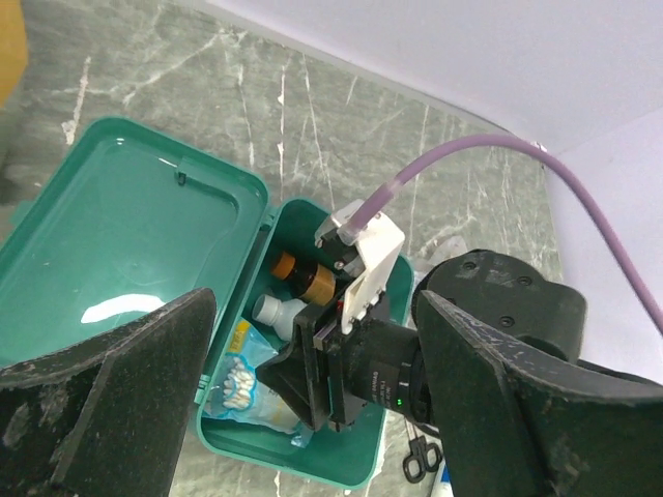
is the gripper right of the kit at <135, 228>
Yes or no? Yes.
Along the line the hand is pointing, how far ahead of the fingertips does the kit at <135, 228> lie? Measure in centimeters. 14.3 centimeters.
